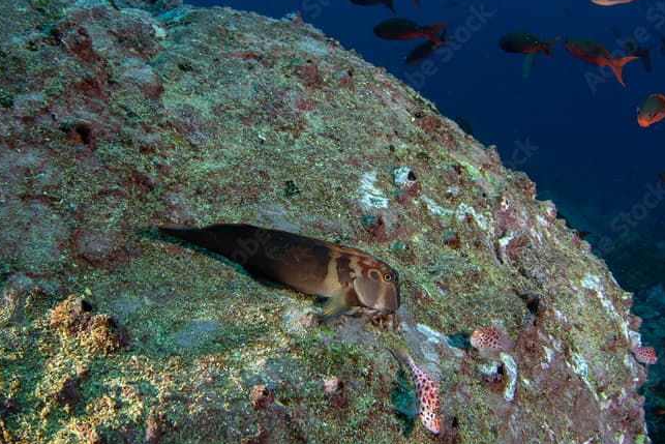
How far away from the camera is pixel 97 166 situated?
2577mm

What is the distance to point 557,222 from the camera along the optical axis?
14.6 feet

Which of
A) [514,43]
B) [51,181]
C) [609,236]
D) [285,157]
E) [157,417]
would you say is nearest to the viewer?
[157,417]

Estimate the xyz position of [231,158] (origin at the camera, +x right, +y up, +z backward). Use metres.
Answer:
(-0.54, 0.34, -2.96)

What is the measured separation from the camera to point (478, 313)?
2.81 metres

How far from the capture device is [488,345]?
2.60 metres

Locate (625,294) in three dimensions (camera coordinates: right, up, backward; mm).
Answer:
(2392, -590, -4288)

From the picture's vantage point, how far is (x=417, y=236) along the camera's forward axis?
121 inches

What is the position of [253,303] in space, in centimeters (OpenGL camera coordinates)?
(-34, -35, -235)

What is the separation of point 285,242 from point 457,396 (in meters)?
1.02

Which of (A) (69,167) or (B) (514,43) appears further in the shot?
(B) (514,43)

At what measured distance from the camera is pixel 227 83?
3405 millimetres

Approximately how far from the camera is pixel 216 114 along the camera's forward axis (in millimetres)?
3170

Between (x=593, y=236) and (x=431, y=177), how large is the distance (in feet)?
55.7

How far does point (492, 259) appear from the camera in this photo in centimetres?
323

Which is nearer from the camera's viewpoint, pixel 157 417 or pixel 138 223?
pixel 157 417

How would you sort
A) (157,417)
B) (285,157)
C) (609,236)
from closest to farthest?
(157,417) < (285,157) < (609,236)

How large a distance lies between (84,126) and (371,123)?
5.64 feet

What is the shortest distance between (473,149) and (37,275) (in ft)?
10.1

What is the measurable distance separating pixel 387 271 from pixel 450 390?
1.98 ft

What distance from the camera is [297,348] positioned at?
2.16m

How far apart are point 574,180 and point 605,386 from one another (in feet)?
101

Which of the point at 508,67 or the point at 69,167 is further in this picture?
the point at 508,67
